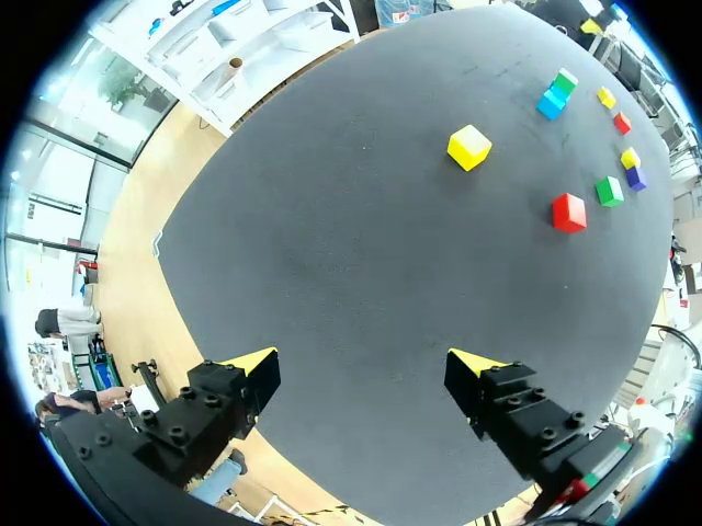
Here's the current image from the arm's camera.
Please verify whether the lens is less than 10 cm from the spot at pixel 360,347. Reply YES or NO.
NO
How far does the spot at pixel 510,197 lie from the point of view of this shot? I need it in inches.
7.5 in or so.
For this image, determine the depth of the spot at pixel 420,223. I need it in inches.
Close to 8.0 in.
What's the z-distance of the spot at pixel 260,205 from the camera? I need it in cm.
23.7 cm.
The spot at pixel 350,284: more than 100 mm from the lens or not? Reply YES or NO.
YES
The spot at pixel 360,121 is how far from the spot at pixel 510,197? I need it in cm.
~18.3 cm
